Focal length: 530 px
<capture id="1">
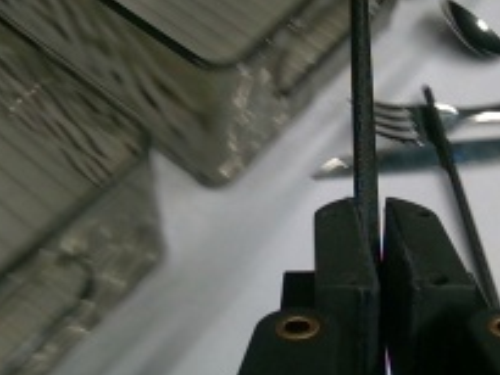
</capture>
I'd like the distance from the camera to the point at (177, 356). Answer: 19.9 cm.
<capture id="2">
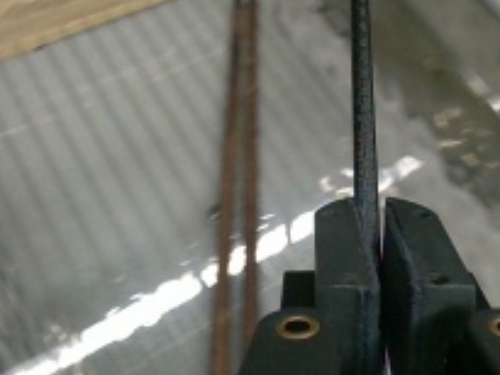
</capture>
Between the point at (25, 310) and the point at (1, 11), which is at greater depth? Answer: The point at (1, 11).
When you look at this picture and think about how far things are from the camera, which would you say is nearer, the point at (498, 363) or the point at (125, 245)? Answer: The point at (498, 363).
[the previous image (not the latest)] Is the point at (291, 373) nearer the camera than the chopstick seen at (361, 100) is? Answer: Yes.
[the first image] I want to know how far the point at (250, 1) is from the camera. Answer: 29.3 cm.
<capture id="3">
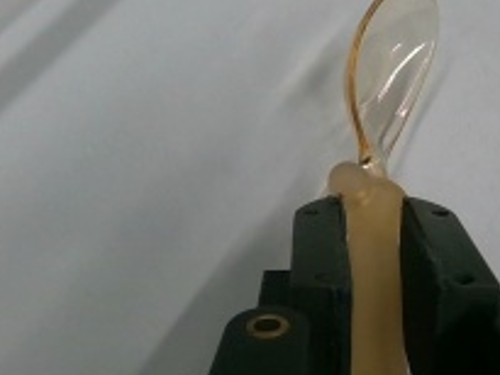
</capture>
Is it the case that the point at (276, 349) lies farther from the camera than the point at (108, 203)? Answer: No.
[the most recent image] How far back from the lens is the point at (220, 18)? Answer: 15.2 cm.
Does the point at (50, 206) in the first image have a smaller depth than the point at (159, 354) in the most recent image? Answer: No.
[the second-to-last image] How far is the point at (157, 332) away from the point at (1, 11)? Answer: 15.5 cm.
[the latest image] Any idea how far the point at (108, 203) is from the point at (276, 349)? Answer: 7.9 cm.
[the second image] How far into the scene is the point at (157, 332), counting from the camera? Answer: 19.7 cm.
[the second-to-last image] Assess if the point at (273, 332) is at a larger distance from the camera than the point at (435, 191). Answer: No.
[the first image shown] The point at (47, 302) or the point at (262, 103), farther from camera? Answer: The point at (262, 103).
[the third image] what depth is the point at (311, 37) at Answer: 14.9 cm.
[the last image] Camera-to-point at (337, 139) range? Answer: 13.7 cm.
